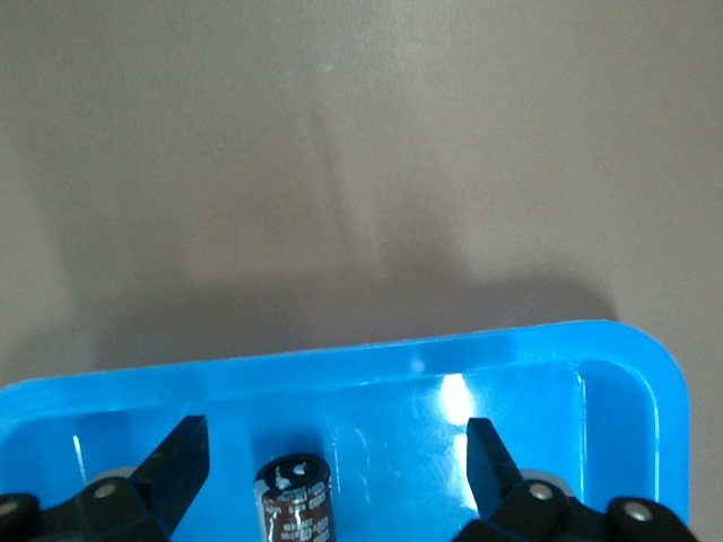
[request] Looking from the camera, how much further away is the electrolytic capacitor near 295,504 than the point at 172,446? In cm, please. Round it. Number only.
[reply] 3
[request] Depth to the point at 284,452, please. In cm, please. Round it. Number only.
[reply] 19
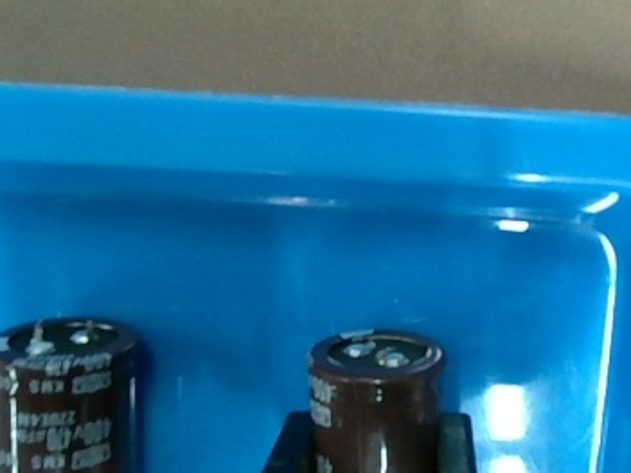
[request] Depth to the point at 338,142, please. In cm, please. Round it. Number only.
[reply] 13
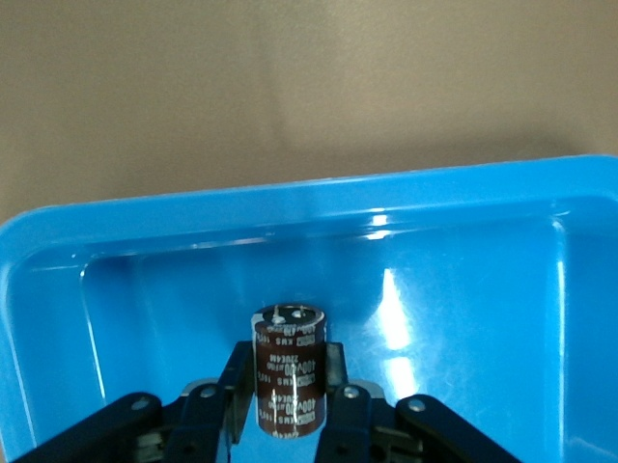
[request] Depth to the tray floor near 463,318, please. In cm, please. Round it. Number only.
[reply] 17
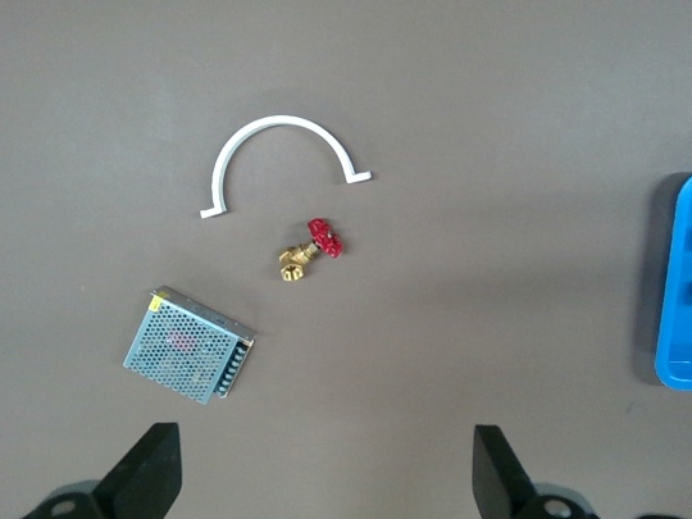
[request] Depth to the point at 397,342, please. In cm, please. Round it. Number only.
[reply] 62
